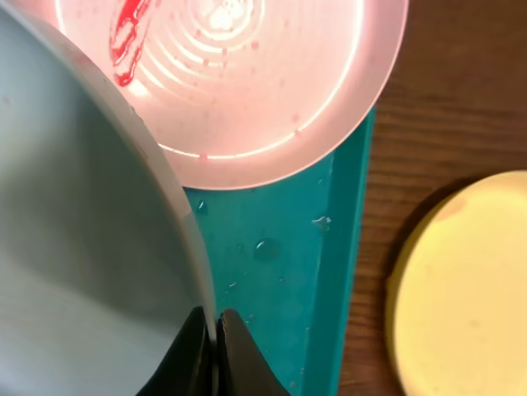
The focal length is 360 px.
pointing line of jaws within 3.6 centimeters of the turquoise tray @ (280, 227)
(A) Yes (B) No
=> (B) No
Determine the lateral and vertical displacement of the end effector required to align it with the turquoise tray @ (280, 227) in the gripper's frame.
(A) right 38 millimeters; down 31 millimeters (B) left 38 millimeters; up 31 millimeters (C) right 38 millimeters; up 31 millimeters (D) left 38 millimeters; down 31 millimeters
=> (A) right 38 millimeters; down 31 millimeters
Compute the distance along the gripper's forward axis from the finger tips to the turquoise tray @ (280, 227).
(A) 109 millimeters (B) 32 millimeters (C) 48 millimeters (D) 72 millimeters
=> (A) 109 millimeters
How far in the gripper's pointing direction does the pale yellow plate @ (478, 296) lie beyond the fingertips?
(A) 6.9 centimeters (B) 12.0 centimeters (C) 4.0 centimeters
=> (B) 12.0 centimeters
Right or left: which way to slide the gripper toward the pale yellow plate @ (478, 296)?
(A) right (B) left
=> (A) right
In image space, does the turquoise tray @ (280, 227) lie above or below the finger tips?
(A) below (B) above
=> (B) above
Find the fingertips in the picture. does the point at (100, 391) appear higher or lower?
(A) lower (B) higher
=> (A) lower
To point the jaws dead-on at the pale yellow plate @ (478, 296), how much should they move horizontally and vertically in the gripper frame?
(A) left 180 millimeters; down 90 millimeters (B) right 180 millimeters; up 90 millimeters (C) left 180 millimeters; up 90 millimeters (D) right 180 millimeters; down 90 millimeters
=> (D) right 180 millimeters; down 90 millimeters
